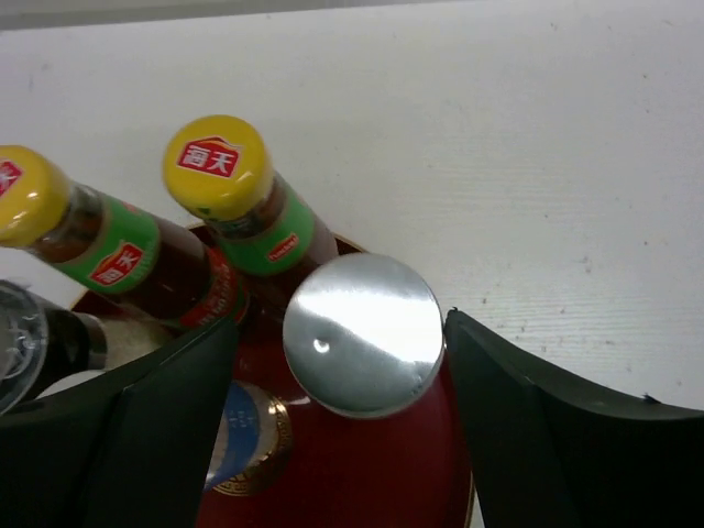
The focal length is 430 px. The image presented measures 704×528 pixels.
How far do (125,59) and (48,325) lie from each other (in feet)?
1.01

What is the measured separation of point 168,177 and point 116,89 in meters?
0.33

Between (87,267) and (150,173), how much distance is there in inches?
8.48

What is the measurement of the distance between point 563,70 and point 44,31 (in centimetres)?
48.1

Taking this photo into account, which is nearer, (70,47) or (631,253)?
(631,253)

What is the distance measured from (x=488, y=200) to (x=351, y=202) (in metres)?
0.10

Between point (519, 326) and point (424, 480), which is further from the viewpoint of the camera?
point (519, 326)

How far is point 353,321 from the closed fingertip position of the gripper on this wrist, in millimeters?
7

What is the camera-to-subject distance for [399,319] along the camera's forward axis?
0.15m

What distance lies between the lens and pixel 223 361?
136 mm

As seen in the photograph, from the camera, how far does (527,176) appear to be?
1.073 ft

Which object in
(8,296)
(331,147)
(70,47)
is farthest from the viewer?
(70,47)

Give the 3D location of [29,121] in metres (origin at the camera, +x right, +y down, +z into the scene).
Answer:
(-0.293, -0.132, 0.386)

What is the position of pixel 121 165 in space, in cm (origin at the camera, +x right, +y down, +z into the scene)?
(-19.6, -8.7, 36.2)

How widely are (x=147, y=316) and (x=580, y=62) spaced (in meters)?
0.37

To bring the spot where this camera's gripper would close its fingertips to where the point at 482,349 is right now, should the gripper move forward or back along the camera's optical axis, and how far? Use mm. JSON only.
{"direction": "back", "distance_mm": 40}

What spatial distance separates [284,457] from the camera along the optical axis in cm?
28.4

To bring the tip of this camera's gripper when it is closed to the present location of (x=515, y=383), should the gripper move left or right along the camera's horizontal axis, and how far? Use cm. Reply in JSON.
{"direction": "right", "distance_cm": 3.7}

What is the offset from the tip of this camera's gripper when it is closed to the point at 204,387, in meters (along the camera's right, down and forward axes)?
(-0.036, 0.014, -0.031)

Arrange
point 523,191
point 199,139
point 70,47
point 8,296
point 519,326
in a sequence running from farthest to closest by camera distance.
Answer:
point 70,47
point 523,191
point 519,326
point 8,296
point 199,139

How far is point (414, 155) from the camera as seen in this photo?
1.116 feet

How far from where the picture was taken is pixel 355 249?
0.977 feet

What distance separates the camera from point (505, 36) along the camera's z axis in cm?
36.4

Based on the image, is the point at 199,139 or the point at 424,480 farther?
the point at 424,480

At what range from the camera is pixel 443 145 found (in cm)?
34.0

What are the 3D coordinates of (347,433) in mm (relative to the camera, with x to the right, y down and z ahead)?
(-5, 109, 285)

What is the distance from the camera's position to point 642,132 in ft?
1.08
